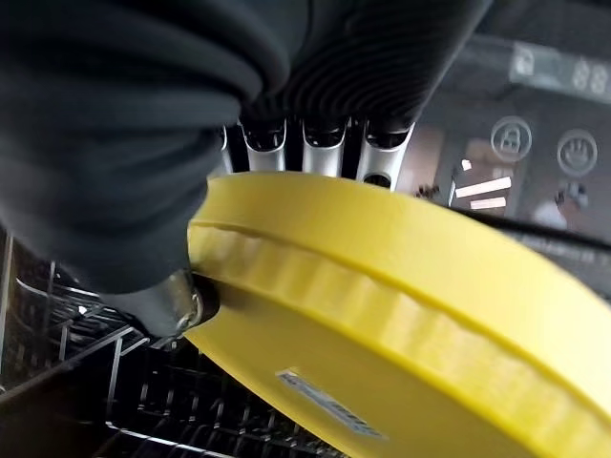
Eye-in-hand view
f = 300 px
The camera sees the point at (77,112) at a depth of 4 cm.
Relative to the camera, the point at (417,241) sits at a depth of 8 cm.
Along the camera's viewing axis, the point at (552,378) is 7 cm out.
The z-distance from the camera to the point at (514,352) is 7 cm.
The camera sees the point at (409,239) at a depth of 8 cm.
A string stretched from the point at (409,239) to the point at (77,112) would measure 8 cm.
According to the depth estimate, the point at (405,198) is 8 cm from the camera.
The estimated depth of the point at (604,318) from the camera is 7 cm.
